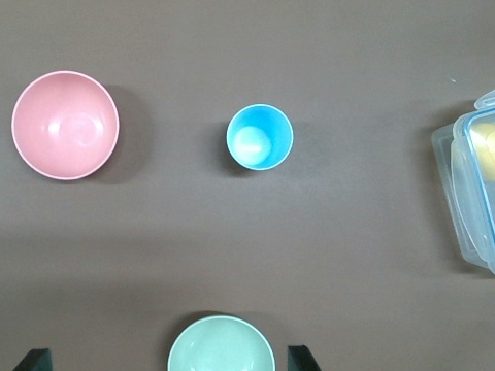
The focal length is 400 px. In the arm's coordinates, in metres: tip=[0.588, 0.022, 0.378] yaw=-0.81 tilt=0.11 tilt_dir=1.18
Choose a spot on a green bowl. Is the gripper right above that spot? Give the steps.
Green bowl: at (221, 362)
Where the gripper would land: (199, 245)
Offset right in the image ≈ 0.027 m
Offset up in the image ≈ -0.160 m
Image right, in the arm's axes = (cos(yaw), sin(yaw)) = (cos(-0.81), sin(-0.81)) = (0.689, -0.724)
Image up, in the arm's axes = (-sin(yaw), cos(yaw)) = (0.724, 0.689)
Move = offset right * image right + offset up * image up = 0.027 * (0.689, -0.724) + (-0.160) * (0.724, 0.689) = (-0.097, -0.130) m
Target = tip + move = (0.588, 0.022) + (-0.097, -0.130) = (0.491, -0.108) m
Length of the move = sqrt((-0.097)^2 + (-0.130)^2) = 0.162 m
Lined up (within 0.02 m)? 0.162 >= 0.02, so no
